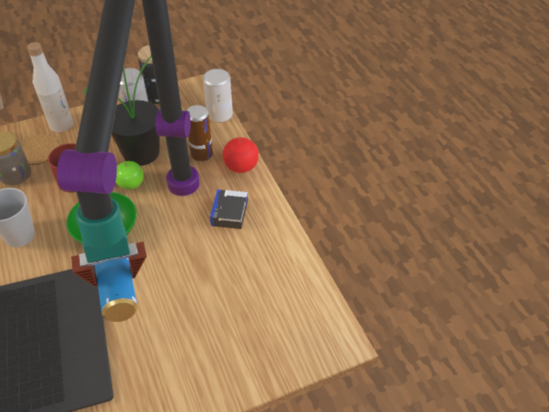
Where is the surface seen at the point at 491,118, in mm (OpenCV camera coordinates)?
(1048, -425, 2952)

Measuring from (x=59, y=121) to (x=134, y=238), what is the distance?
41.2cm

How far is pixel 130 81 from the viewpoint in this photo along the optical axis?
4.803ft

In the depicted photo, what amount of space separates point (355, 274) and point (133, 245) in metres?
1.526

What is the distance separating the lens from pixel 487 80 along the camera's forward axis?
10.325 feet

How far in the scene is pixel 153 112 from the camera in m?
1.401

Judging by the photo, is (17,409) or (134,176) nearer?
(17,409)

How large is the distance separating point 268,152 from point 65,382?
1.847 metres

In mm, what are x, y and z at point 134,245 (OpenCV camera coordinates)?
(-215, 61, 936)

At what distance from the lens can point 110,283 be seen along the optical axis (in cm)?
92.6

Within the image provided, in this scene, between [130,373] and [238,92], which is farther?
[238,92]

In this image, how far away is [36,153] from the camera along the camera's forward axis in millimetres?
1472

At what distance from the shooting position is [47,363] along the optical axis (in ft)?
3.602

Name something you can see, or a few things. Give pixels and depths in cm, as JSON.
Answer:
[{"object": "can", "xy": [116, 290], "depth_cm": 91.6}, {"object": "coaster", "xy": [39, 148], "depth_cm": 148.3}]

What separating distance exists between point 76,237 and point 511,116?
92.68 inches

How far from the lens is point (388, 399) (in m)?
2.021

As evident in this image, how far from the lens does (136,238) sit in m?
1.303

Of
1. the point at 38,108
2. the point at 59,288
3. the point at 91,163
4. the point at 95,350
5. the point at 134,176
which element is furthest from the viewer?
the point at 38,108
